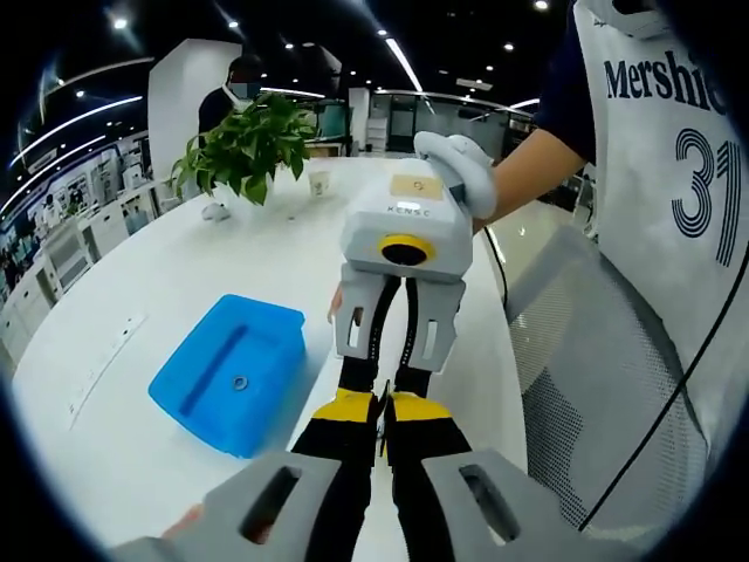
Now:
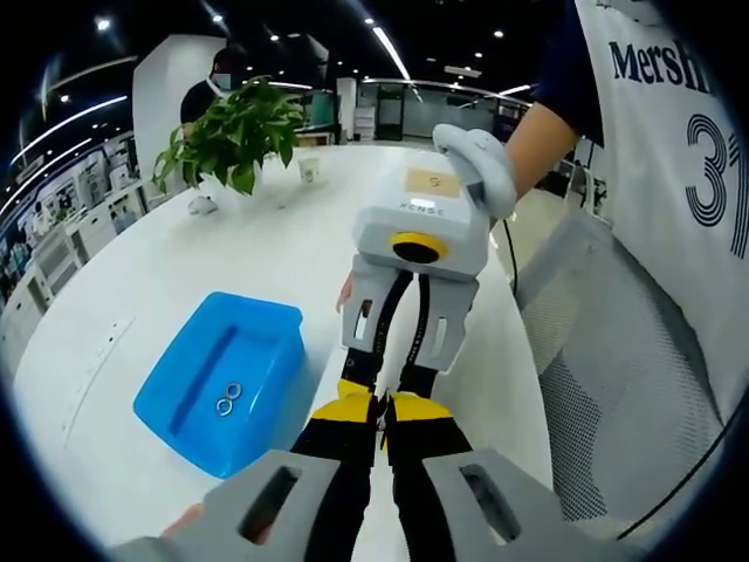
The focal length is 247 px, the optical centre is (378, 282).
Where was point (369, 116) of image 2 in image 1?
[381, 127]
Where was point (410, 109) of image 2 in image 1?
[422, 121]
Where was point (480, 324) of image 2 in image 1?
[469, 334]
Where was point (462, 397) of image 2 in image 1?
[446, 399]
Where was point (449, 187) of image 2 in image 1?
moved
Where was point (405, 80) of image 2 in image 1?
[417, 91]
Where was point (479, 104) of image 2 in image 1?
[490, 117]
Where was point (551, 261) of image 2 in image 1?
[541, 276]
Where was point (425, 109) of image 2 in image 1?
[437, 121]
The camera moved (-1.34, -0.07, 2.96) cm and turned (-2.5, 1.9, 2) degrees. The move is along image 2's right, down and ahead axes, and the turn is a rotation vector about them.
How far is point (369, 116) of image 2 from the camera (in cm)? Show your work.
In image 1: (381, 127)
Lens distortion: too large to triangulate
Estimated depth ≈ 538.0 cm
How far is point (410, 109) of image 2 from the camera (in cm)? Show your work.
In image 1: (422, 121)
Lens distortion: too large to triangulate
Estimated depth ≈ 511.3 cm
